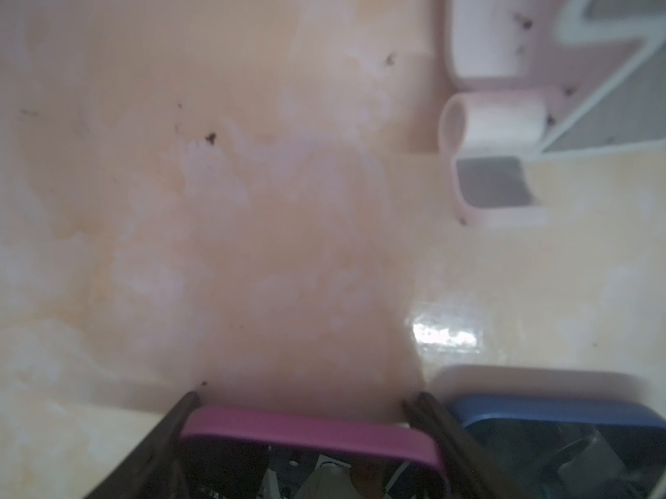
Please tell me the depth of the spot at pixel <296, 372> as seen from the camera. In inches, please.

About 3.4in.

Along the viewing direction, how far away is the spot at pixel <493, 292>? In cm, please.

About 8.2cm.

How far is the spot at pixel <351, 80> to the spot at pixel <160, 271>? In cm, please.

About 6.7cm.

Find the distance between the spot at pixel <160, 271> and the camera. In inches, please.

About 2.9in.

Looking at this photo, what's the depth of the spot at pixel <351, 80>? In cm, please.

About 6.2cm.

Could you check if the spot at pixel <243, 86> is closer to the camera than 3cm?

No.

